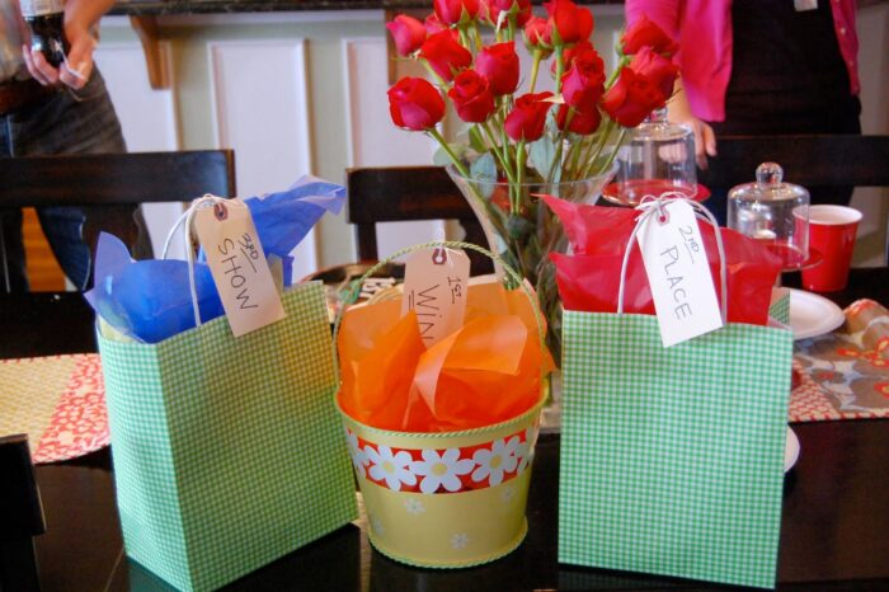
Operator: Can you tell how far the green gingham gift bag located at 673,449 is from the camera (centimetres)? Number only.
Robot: 136.0
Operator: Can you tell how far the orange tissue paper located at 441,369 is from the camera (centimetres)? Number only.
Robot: 137.3
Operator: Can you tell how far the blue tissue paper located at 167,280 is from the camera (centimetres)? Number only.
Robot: 136.1
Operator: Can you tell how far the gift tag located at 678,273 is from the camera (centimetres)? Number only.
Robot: 133.3
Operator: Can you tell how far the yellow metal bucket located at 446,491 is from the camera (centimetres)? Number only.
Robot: 138.2
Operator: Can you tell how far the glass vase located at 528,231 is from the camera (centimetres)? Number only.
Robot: 162.5
